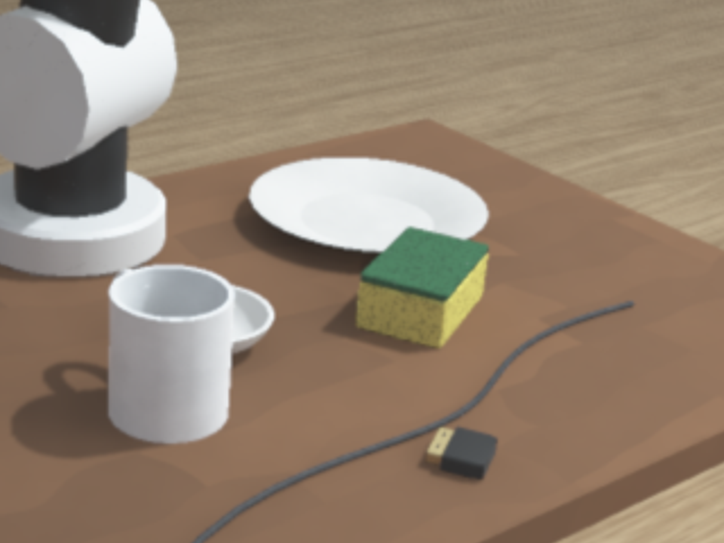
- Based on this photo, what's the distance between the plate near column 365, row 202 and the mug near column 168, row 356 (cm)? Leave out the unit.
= 39.1
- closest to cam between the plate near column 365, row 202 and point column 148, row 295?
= point column 148, row 295
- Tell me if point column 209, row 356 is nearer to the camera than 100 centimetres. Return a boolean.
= True
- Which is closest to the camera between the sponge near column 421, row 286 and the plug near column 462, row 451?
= plug
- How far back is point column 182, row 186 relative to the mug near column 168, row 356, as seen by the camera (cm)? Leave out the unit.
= 36.9
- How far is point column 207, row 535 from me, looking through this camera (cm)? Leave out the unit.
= 73.3
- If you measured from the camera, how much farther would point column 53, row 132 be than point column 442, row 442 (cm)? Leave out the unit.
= 12.4
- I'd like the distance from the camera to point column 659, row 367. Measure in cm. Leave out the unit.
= 95.2
